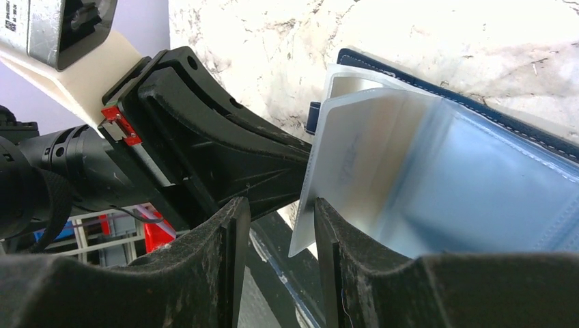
More than 0.3 metres between the camera and pixel (497, 177)?
(A) No
(B) Yes
Answer: A
Could you estimate how far pixel (396, 79) is from the camera?
(A) 0.71 metres
(B) 1.53 metres
(C) 0.33 metres
(D) 0.15 metres
Answer: D
Is distance camera to pixel (110, 22) smaller than 0.092 metres?
(A) Yes
(B) No
Answer: B
Say how far pixel (396, 79) is from pixel (44, 164).
(A) 0.20 metres
(B) 0.12 metres
(C) 0.07 metres
(D) 0.33 metres
Answer: A
Which object, pixel (461, 238) or pixel (542, 80), has more distance to the camera?
(A) pixel (542, 80)
(B) pixel (461, 238)
Answer: B
Camera distance of pixel (142, 174)?
(A) 0.21 metres
(B) 0.07 metres
(C) 0.14 metres
(D) 0.10 metres
Answer: C
Tell me how far into the scene pixel (44, 164) sits, measured from the camera.
(A) 0.17 metres
(B) 0.32 metres
Answer: A
